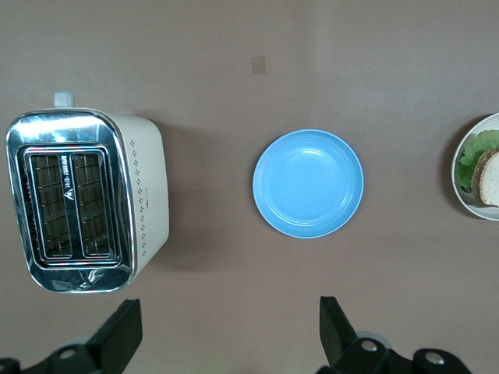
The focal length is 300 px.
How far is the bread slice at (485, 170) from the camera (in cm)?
51.8
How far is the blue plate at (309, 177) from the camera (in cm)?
54.5
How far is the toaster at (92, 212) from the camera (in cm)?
39.6
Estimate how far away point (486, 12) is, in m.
0.509
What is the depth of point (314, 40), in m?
0.519
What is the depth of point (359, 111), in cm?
54.0
